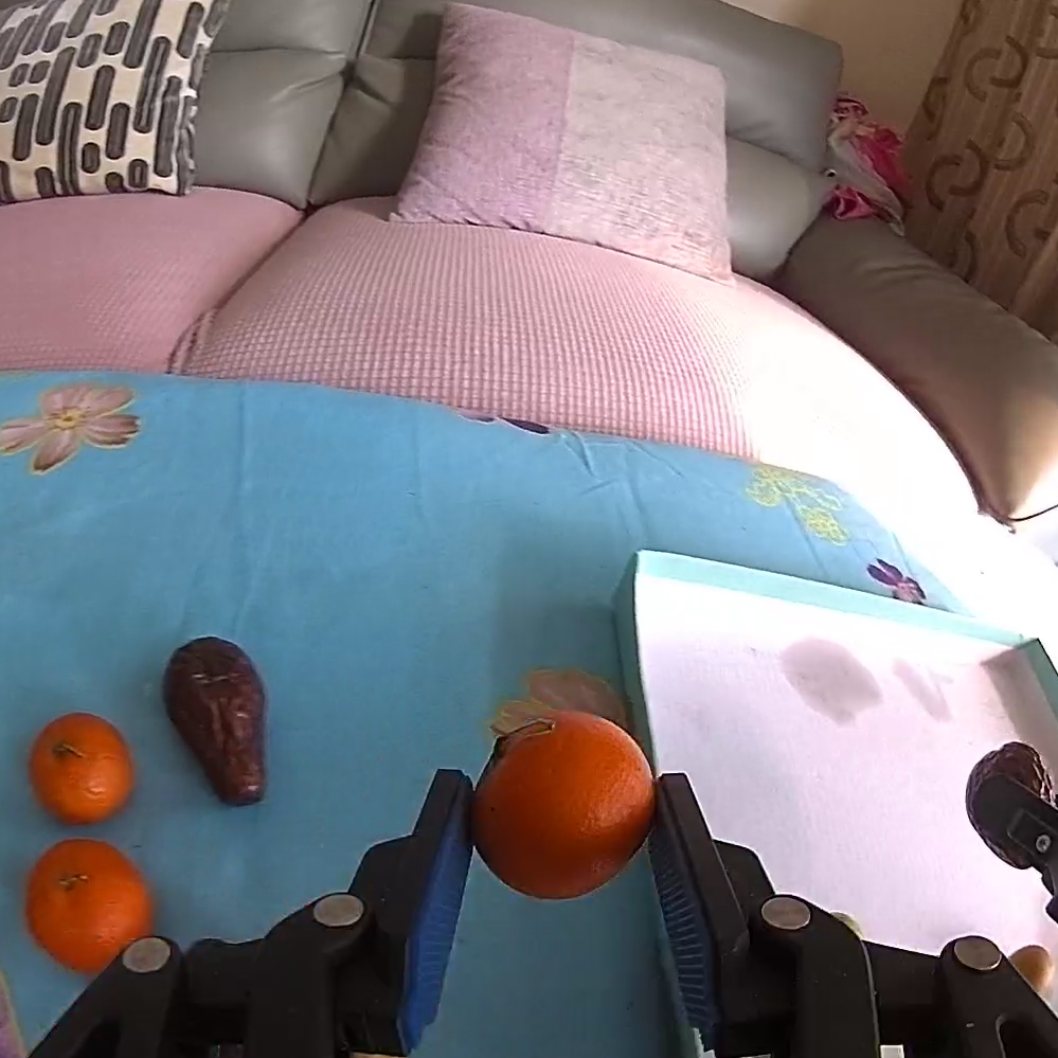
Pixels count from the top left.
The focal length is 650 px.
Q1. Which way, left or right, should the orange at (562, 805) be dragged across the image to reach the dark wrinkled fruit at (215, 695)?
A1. left

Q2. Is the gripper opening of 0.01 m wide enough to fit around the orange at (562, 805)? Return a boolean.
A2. false

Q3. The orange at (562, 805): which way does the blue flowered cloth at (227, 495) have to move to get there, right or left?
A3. right

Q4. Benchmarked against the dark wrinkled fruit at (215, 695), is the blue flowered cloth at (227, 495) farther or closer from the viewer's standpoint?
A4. farther

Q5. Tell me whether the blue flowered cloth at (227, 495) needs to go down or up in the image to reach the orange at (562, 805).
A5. down

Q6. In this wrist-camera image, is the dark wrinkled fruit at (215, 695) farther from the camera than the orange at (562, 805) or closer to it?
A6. farther

